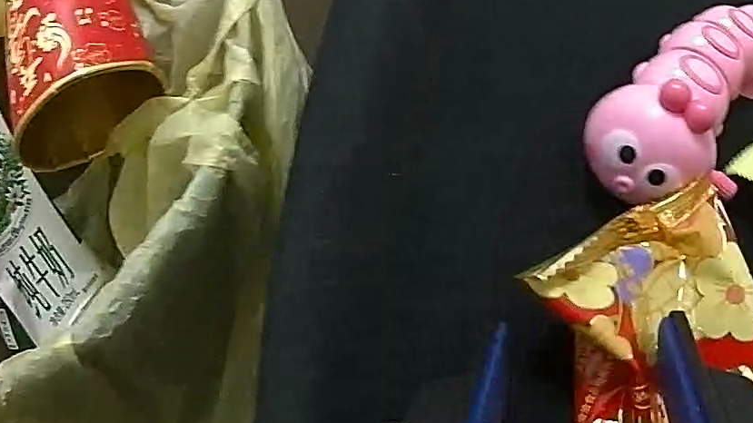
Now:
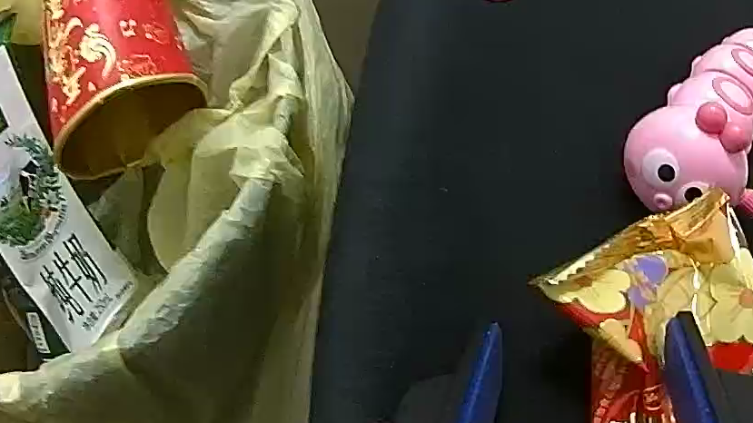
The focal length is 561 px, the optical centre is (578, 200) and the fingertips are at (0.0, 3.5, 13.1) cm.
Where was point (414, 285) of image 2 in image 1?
[362, 274]
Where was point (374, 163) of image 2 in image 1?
[325, 149]
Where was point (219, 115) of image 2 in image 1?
[176, 103]
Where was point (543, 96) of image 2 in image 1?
[502, 76]
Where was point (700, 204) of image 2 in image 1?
[686, 195]
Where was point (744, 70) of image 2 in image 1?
[715, 48]
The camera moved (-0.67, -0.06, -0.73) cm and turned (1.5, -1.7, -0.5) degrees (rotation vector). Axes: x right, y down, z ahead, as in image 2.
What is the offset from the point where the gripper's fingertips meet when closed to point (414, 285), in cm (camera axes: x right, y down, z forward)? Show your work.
Match in image 1: (362, 274)
Lens distortion: too large to triangulate
Depth: about 12.7 cm
Right of the camera: about -3.9 cm
Down from the camera: about 2.0 cm
From the fingertips = (right, down, depth) - fingertips = (-3.9, 2.0, 12.7) - (0.0, 3.5, 13.1) = (-3.9, -1.5, -0.4) cm
If I closed now, would that point be between the fingertips? maybe
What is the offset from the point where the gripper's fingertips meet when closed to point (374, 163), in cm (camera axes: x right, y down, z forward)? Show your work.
Match in image 1: (325, 149)
Lens distortion: too large to triangulate
Depth: about 14.0 cm
Right of the camera: about -5.4 cm
Down from the camera: about -1.0 cm
From the fingertips = (right, down, depth) - fingertips = (-5.4, -1.0, 14.0) - (0.0, 3.5, 13.1) = (-5.4, -4.5, 0.9) cm
If I closed now, would that point be between the fingertips? no
